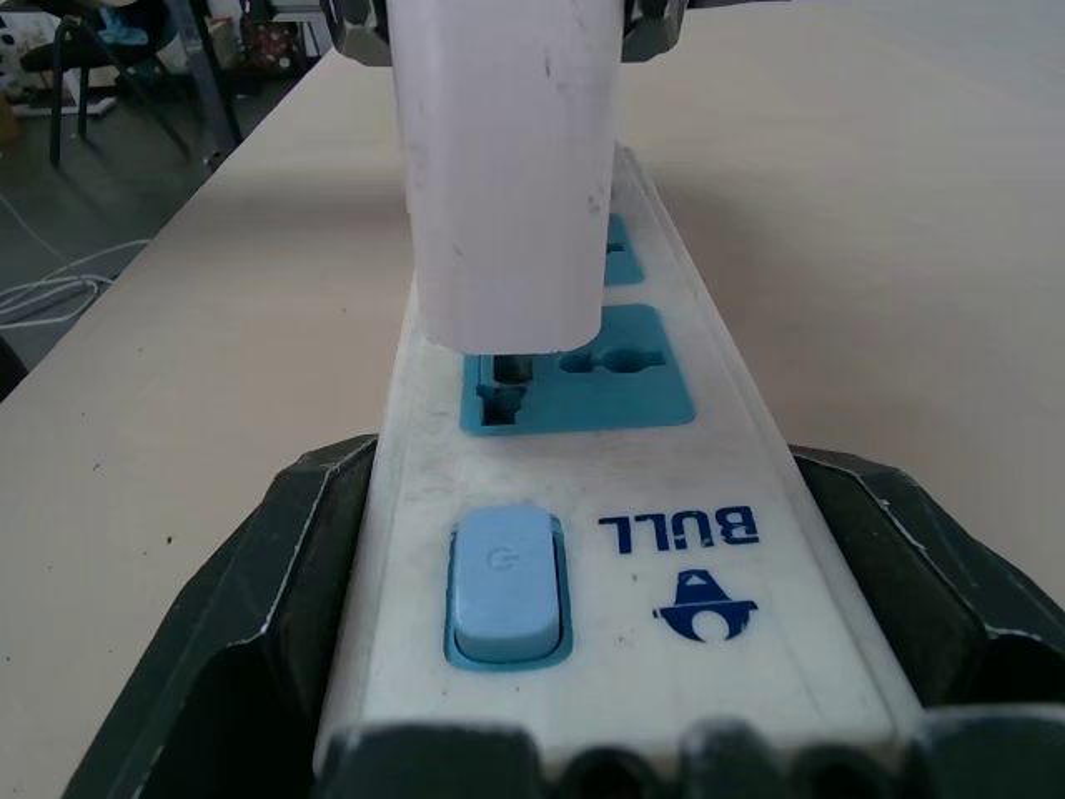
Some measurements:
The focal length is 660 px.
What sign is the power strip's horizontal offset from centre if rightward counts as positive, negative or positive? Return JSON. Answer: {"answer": "positive"}
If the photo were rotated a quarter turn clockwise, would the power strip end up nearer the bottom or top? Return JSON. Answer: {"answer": "bottom"}
